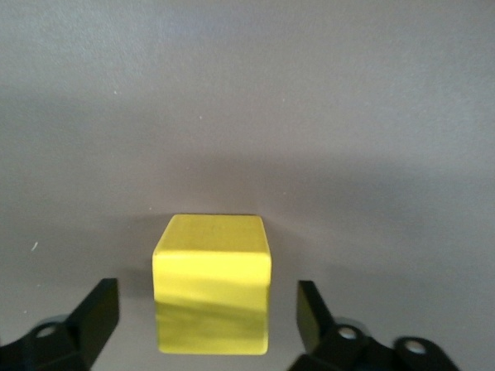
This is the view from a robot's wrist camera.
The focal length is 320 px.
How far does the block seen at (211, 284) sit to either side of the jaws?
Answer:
right: 0.2 centimeters
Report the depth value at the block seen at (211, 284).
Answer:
approx. 13.0 centimeters
